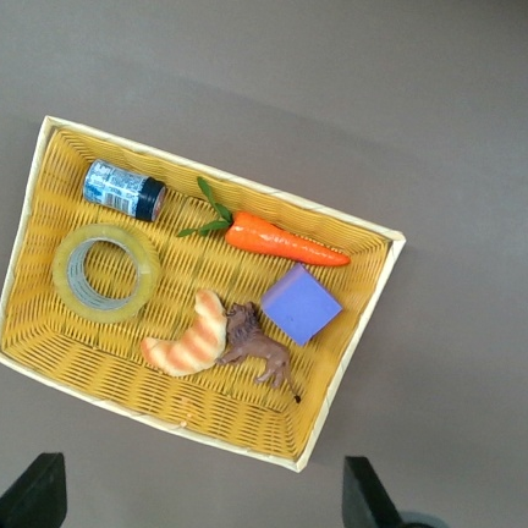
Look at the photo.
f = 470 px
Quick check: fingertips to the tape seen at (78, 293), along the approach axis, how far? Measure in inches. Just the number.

15.2

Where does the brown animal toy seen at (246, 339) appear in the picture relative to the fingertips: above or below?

above

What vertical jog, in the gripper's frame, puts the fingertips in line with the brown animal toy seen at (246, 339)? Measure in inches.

1.5 down

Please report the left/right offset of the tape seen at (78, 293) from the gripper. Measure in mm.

171 to the left

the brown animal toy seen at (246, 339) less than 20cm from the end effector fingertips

nope

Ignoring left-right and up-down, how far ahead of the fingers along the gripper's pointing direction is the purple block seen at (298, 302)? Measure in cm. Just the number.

35.4

